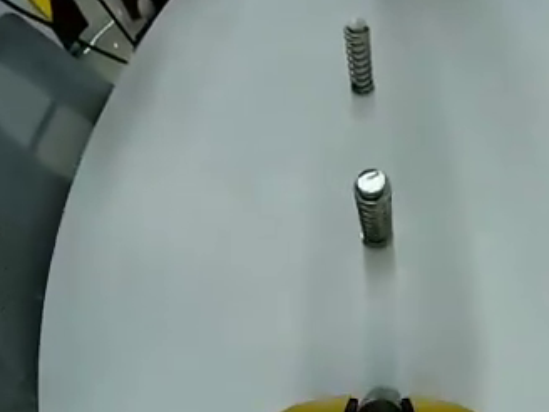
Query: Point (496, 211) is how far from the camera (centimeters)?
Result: 16.8
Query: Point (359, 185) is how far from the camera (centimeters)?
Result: 13.6
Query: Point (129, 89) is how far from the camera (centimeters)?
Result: 32.9
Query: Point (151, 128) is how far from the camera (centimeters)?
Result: 28.3
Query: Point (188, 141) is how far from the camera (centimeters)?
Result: 26.0
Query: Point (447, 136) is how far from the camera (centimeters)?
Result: 20.0
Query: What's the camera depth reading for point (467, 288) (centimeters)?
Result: 15.4
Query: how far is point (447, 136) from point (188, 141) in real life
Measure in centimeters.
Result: 18.2
